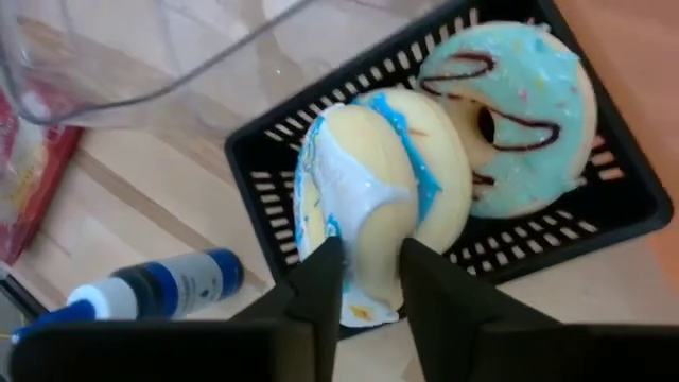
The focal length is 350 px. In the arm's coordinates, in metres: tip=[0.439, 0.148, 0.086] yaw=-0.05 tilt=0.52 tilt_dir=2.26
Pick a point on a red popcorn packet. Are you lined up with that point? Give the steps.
Red popcorn packet: at (36, 146)
Where the gripper would land: (373, 251)
Offset right in the image ≈ -0.314 m
Offset up in the image ≈ 0.058 m
Image right, in the arm's axes = (cos(yaw), sin(yaw)) = (cos(-0.05), sin(-0.05)) = (0.999, -0.050)
Image up, in the arm's axes = (-sin(yaw), cos(yaw)) = (0.050, 0.999)
Move = offset right × image right + offset up × image up = -0.314 × (0.999, -0.050) + 0.058 × (0.050, 0.999) = (-0.311, 0.074) m
Target = tip + move = (0.439, 0.148) + (-0.311, 0.074) = (0.128, 0.222) m
Length of the move = √((-0.311)² + 0.074²) = 0.320 m
Lined up (within 0.02 m)? 0.320 ≥ 0.02, so no
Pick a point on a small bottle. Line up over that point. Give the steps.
Small bottle: at (166, 288)
Where the gripper would land: (373, 251)
Offset right in the image ≈ -0.116 m
Offset up in the image ≈ -0.030 m
Image right, in the arm's axes = (cos(yaw), sin(yaw)) = (cos(-0.05), sin(-0.05)) = (0.999, -0.050)
Image up, in the arm's axes = (-sin(yaw), cos(yaw)) = (0.050, 0.999)
Move = offset right × image right + offset up × image up = -0.116 × (0.999, -0.050) + (-0.030) × (0.050, 0.999) = (-0.117, -0.024) m
Target = tip + move = (0.439, 0.148) + (-0.117, -0.024) = (0.322, 0.124) m
Length of the move = √((-0.117)² + (-0.024)²) = 0.119 m
Already lined up (within 0.02 m)? 0.119 ≥ 0.02, so no
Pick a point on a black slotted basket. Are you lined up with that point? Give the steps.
Black slotted basket: at (619, 205)
Where the gripper would land: (373, 251)
Offset right in the image ≈ 0.080 m
Offset up in the image ≈ 0.015 m
Image right, in the arm's axes = (cos(yaw), sin(yaw)) = (cos(-0.05), sin(-0.05)) = (0.999, -0.050)
Image up, in the arm's axes = (-sin(yaw), cos(yaw)) = (0.050, 0.999)
Move = offset right × image right + offset up × image up = 0.080 × (0.999, -0.050) + 0.015 × (0.050, 0.999) = (0.081, 0.011) m
Target = tip + move = (0.439, 0.148) + (0.081, 0.011) = (0.520, 0.159) m
Length of the move = √(0.081² + 0.011²) = 0.082 m
Lined up (within 0.02 m)? 0.082 ≥ 0.02, so no
